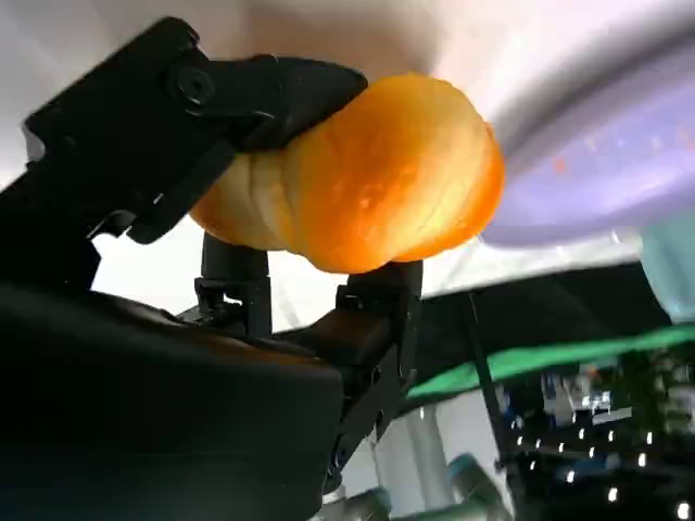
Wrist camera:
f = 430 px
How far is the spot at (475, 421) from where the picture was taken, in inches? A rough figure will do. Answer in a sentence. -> The spot at (475, 421) lies at roughly 71 inches from the camera.
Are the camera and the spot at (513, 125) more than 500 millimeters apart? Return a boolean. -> False
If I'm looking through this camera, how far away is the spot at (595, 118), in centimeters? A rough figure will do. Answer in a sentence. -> The camera sees the spot at (595, 118) at a depth of 17 centimeters.
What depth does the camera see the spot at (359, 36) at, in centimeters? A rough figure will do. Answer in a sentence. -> Measured from the camera, the spot at (359, 36) is 15 centimeters away.
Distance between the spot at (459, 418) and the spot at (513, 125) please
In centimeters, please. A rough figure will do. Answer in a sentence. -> A straight line from the spot at (459, 418) to the spot at (513, 125) would be 182 centimeters long.
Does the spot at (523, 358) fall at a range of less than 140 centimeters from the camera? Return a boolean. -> True
